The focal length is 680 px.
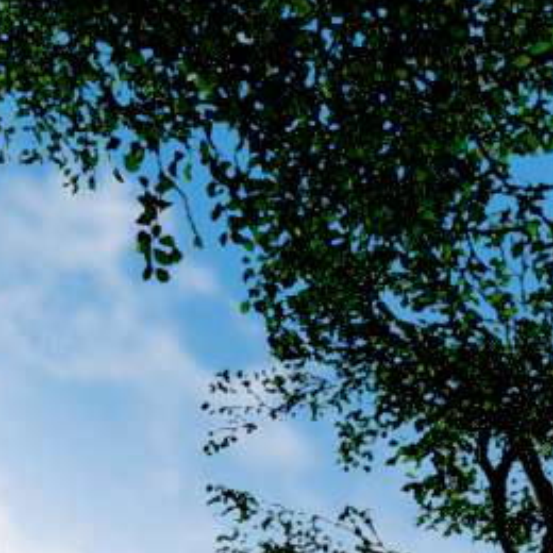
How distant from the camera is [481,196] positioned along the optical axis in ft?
29.3

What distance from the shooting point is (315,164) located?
5284mm

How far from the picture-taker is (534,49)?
16.6 ft

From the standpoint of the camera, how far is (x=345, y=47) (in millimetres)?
8287

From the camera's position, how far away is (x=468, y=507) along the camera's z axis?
16884mm

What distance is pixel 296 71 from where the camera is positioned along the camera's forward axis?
4927 mm
